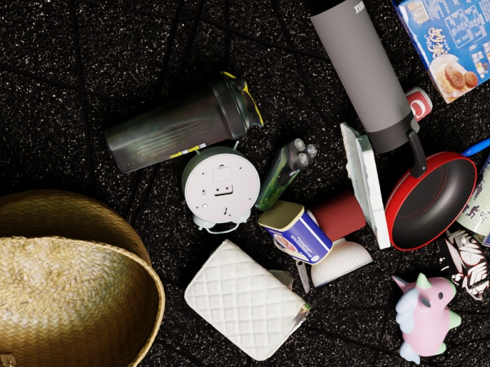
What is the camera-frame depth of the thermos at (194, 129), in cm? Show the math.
Edges: (116, 161), (251, 96)
Physical size across the line of sight ≈ 22.5 cm
Apparent size = √((251 - 116)² + (161 - 96)²) = 150 px
Focal length ≈ 650 px
Distance from the camera = focal length · physical size / apparent size = 650 · 22.5 / 150 = 97.5 cm
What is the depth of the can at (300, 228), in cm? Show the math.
Edges: (275, 203), (320, 261)
Physical size across the line of sight ≈ 12.6 cm
Apparent size = √((320 - 275)² + (261 - 203)²) = 73 px
Distance from the camera = focal length · physical size / apparent size = 650 · 12.6 / 73 = 112.2 cm
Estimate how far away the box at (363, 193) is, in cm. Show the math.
Edges: (357, 131), (379, 248)
Physical size across the line of sight ≈ 20.6 cm
Apparent size = √((379 - 357)² + (248 - 131)²) = 119 px
Distance from the camera = focal length · physical size / apparent size = 650 · 20.6 / 119 = 112.5 cm
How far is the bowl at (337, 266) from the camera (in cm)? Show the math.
Edges: (311, 278), (367, 250)
Physical size across the line of sight ≈ 11.6 cm
Apparent size = √((367 - 311)² + (278 - 250)²) = 63 px
Distance from the camera = focal length · physical size / apparent size = 650 · 11.6 / 63 = 119.7 cm
